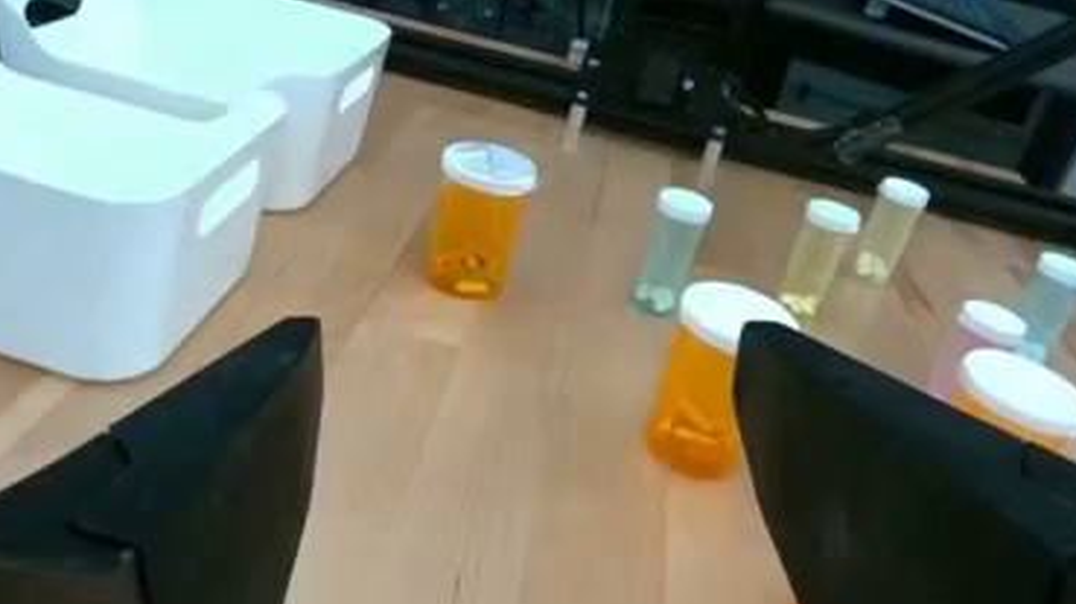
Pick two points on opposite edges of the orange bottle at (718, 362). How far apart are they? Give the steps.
Real size ≈ 7.6 cm
Endpoints: (674, 469), (748, 291)
Size in pixels = sqrt((748 - 674)^2 + (469 - 291)^2) = 193 px
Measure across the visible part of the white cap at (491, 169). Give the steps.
Real size ≈ 4.4 cm
Endpoints: (444, 169), (535, 169)
Size in pixels = 535 - 444 = 91 px
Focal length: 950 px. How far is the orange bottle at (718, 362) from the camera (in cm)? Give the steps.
Distance from the camera = focal length * real size / size in pixels = 950 * 7.6 / 193 = 37.4 cm
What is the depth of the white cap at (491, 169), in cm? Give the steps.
Distance from the camera = focal length * real size / size in pixels = 950 * 4.4 / 91 = 45.9 cm
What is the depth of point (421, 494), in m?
0.334
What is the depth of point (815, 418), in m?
0.085
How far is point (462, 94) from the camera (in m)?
0.750
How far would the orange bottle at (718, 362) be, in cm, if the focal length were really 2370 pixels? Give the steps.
Distance from the camera = focal length * real size / size in pixels = 2370 * 7.6 / 193 = 93.3 cm
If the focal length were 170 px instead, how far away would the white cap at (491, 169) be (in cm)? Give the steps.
Distance from the camera = focal length * real size / size in pixels = 170 * 4.4 / 91 = 8.2 cm
